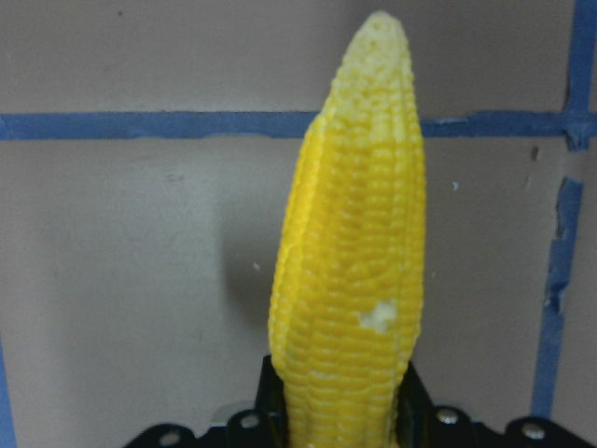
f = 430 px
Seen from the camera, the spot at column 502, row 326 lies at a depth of 7.6 in.
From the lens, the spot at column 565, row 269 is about 7.4 in away.
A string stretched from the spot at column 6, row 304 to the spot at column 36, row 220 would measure 1.6 in.
